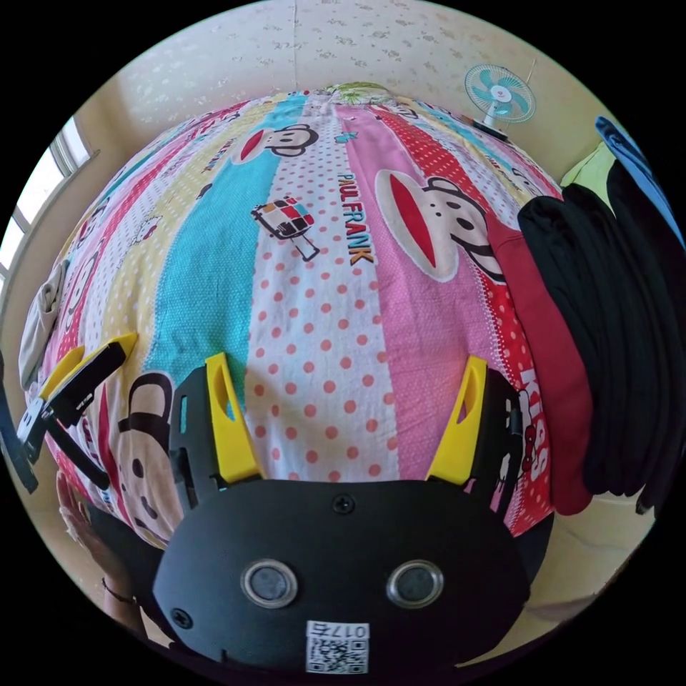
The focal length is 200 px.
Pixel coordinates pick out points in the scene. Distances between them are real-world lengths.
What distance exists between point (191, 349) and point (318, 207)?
257 mm

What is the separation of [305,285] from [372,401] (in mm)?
140

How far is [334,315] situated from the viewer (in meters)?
0.198

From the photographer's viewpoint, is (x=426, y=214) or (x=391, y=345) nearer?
(x=391, y=345)

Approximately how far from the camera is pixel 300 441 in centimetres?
16.3

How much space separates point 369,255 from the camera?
0.221 meters

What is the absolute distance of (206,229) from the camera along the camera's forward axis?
0.236 meters

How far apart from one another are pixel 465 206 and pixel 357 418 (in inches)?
15.52

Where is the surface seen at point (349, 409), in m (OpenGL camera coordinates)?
(0.006, -0.052, -0.169)

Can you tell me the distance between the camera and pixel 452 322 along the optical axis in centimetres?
19.5

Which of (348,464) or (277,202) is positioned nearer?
(348,464)

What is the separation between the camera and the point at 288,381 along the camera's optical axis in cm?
18.2

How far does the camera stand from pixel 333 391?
176 millimetres

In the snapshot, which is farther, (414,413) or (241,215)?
(241,215)

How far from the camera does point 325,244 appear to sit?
230 mm

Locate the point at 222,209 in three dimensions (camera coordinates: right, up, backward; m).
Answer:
(-0.198, 0.232, -0.250)

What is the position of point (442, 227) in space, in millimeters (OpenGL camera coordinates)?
(148, 180, -242)

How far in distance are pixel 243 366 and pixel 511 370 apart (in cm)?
29.8

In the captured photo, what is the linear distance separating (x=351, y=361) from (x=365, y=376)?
1.8cm

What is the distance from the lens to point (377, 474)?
0.149m

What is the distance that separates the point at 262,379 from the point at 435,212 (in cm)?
33.8
